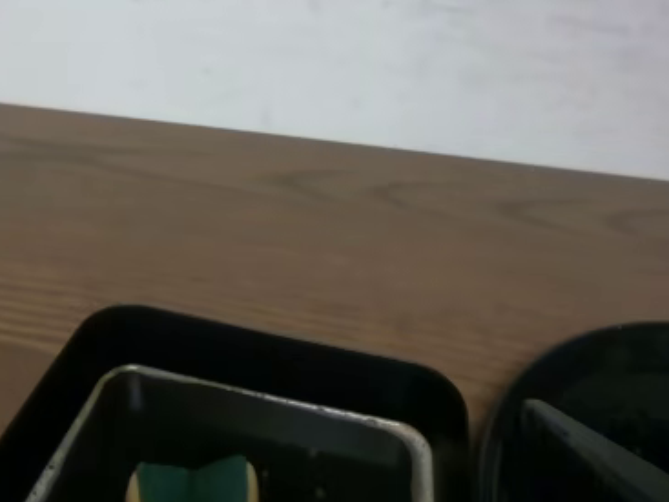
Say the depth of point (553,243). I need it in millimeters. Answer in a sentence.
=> In this image, the depth of point (553,243) is roughly 506 millimeters.
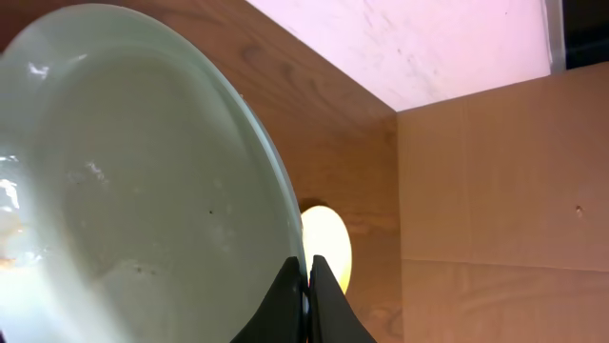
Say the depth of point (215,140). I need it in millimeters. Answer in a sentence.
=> In this image, the depth of point (215,140) is roughly 129 millimeters.
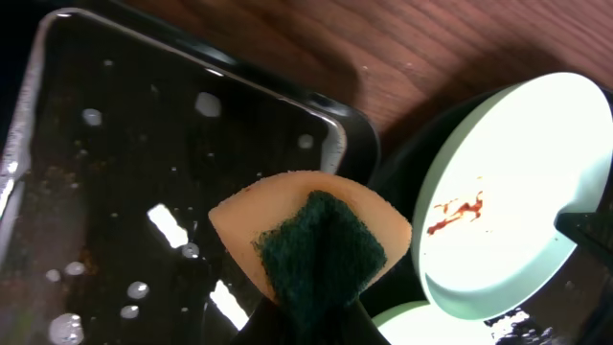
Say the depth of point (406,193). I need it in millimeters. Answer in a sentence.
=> In this image, the depth of point (406,193) is roughly 229 millimeters.
